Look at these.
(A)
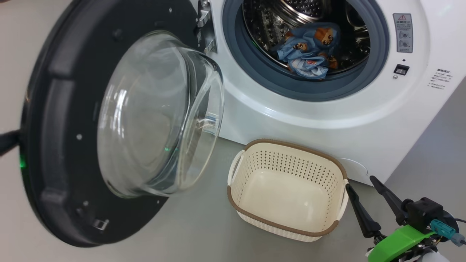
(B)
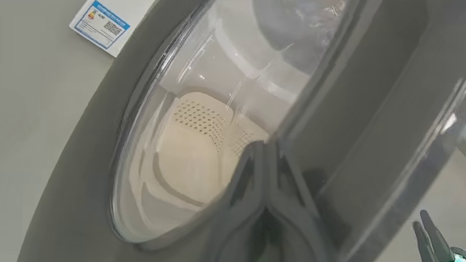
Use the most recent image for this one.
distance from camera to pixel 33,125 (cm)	64
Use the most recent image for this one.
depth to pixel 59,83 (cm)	68
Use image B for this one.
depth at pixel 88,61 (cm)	72
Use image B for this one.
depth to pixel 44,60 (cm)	67
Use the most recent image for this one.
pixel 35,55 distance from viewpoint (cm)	66
